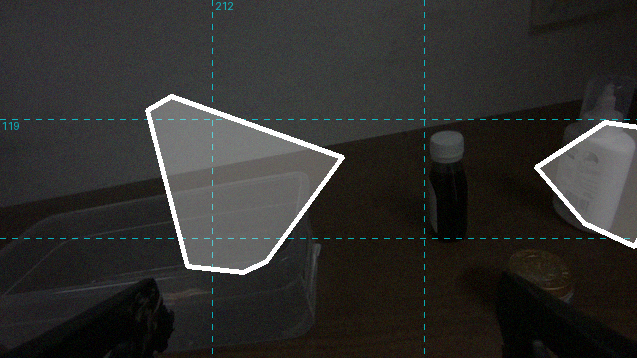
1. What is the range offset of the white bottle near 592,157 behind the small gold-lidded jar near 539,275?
2.1 inches, approximately.
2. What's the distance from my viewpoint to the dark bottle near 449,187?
Estimated at 12.2 inches.
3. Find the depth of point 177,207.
It's 14.1 inches away.
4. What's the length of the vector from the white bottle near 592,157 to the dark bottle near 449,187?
My estimate is 4.7 inches.
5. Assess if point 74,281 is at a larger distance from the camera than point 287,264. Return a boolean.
True
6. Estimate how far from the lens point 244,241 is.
I'd say 14.7 inches.
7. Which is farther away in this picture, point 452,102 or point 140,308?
Point 452,102 is deeper.
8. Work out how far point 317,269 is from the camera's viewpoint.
It's roughly 13.6 inches from the lens.
